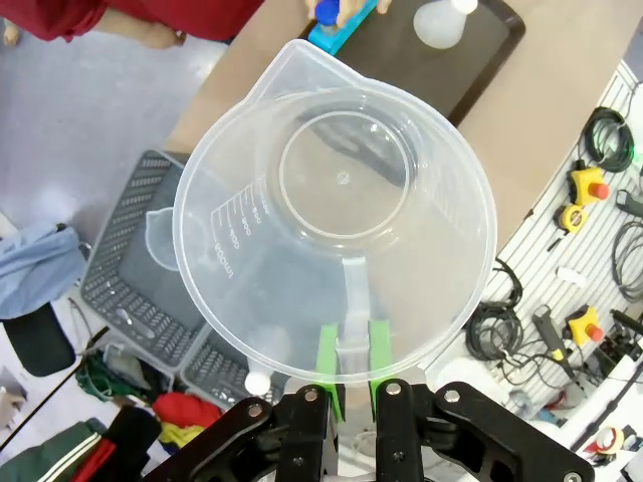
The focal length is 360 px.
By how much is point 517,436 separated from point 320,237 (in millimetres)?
142

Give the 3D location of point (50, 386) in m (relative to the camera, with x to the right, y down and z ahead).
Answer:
(-1.800, 0.920, 1.794)

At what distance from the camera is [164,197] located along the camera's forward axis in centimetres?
59.8

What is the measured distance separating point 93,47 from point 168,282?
1489 millimetres

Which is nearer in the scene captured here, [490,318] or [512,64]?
[512,64]

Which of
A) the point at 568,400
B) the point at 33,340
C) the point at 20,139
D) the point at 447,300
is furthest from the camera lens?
the point at 20,139

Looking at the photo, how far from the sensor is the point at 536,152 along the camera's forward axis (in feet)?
1.885

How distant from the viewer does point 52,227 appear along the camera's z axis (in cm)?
129.7

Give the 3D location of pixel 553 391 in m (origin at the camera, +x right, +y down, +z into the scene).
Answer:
(0.659, 0.416, 0.848)

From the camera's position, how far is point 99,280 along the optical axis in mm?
570

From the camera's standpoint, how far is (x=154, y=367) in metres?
1.572

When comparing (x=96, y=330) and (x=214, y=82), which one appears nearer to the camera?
(x=214, y=82)

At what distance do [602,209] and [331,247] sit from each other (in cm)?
89.1

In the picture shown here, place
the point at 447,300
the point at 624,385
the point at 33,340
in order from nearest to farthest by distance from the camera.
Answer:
the point at 447,300, the point at 624,385, the point at 33,340

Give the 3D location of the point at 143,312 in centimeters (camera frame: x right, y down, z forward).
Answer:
(-33.2, 12.2, 60.8)

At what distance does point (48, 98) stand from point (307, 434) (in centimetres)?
208.5

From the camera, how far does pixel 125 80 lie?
138.4 centimetres

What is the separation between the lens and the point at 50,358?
127.8 centimetres

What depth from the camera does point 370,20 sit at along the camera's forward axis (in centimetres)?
51.5

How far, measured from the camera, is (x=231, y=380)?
631 millimetres

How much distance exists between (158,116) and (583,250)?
1.654m

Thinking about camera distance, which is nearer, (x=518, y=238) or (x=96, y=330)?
(x=518, y=238)

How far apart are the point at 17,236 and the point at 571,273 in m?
1.946
